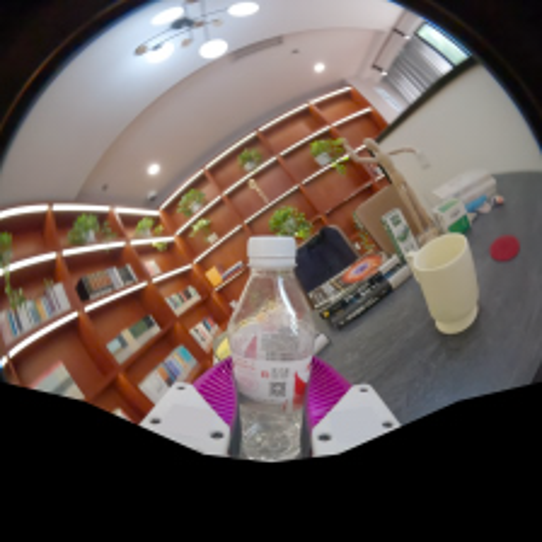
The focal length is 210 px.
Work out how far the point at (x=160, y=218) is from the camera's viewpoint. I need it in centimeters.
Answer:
252.7 cm or so.
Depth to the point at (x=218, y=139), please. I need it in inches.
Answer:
It's 83.6 in away.
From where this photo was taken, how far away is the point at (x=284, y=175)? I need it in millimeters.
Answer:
Looks like 2378 mm.
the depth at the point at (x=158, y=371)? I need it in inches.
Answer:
I'd say 51.0 in.
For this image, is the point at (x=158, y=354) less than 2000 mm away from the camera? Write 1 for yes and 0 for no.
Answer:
1
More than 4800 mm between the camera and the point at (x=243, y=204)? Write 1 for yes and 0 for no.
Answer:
0
